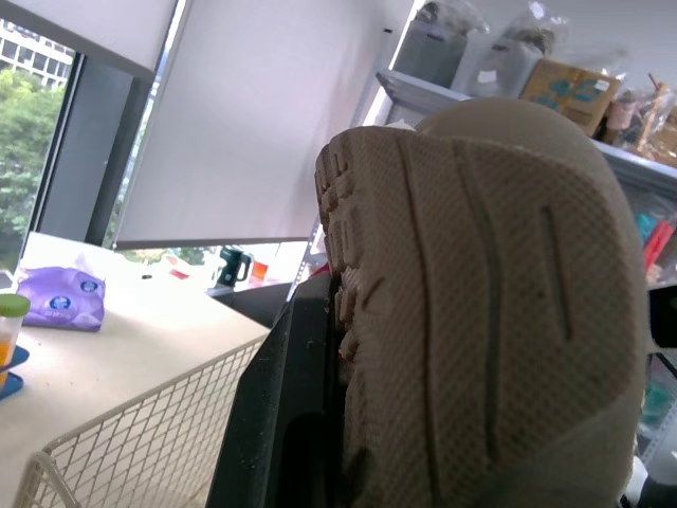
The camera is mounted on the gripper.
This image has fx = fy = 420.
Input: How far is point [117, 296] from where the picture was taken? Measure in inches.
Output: Close to 28.0 inches.
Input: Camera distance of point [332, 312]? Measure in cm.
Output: 7.5 centimeters or so.
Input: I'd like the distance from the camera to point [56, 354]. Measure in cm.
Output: Roughly 51.5 centimeters from the viewpoint.
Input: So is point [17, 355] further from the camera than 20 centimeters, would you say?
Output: yes
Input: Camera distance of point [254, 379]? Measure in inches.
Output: Somewhere near 2.6 inches.
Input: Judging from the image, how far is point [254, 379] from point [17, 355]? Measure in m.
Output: Just about 0.534 meters.
